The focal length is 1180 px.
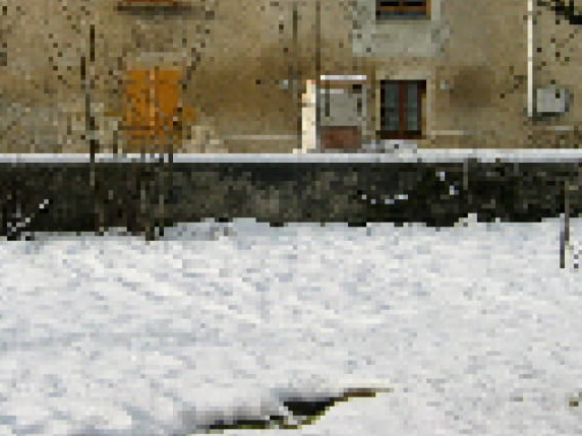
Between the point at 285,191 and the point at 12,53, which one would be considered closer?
the point at 285,191

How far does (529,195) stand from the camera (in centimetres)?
1493

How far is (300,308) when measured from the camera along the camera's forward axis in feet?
33.0

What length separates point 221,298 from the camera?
34.1ft

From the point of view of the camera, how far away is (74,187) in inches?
527

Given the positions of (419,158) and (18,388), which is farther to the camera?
(419,158)

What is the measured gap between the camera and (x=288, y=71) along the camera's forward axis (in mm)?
21505

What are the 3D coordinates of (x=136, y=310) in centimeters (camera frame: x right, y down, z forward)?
(-127, 76, 972)

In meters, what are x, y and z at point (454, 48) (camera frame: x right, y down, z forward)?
(3.05, -3.19, 22.33)

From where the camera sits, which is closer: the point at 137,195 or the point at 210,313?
the point at 210,313

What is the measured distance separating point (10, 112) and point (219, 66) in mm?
3878

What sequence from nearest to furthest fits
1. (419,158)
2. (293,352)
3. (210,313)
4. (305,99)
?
(293,352)
(210,313)
(419,158)
(305,99)

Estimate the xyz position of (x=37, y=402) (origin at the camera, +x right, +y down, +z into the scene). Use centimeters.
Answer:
(-141, 103, 656)

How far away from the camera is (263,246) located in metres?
12.9

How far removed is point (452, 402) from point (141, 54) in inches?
609

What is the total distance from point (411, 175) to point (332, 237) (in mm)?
1614

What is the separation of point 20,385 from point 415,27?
53.7ft

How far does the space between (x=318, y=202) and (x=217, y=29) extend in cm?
816

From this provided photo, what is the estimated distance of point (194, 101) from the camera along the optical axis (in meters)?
21.3

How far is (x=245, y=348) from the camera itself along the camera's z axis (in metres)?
8.34

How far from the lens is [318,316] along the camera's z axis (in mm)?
9744

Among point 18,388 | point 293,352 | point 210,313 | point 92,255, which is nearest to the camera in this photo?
point 18,388

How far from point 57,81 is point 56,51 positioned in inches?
22.0
